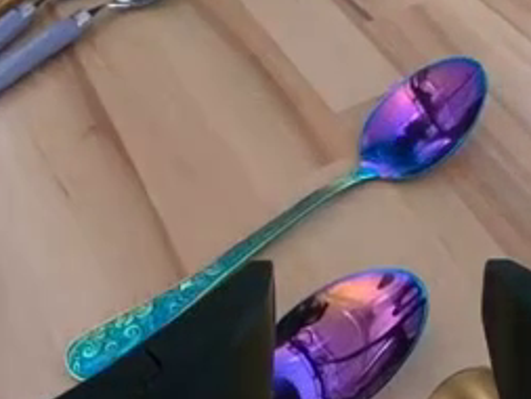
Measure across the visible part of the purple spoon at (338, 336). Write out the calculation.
True size ≈ 3.7 cm
Edge pixels: (311, 295), (375, 391)
Size in the image = √((375 − 311)² + (391 − 295)²) = 115 px
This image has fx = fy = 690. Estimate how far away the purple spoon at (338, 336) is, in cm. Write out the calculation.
Distance = focal length × true size / size in the image = 690 × 3.7 / 115 = 22.2 cm
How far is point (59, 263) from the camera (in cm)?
26.9
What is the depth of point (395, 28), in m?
0.361
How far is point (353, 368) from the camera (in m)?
0.215
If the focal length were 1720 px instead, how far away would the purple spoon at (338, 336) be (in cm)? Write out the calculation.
Distance = focal length × true size / size in the image = 1720 × 3.7 / 115 = 55.3 cm
